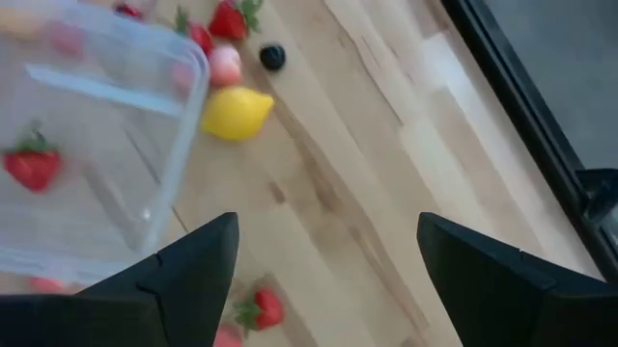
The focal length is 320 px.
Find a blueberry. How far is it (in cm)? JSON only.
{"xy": [272, 58], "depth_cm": 28.3}
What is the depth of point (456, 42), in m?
0.358
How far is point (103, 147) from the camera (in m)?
0.256
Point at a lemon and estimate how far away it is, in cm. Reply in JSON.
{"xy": [237, 114], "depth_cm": 25.3}
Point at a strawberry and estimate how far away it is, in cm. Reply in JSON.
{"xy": [35, 166], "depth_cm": 22.2}
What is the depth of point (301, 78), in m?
0.306
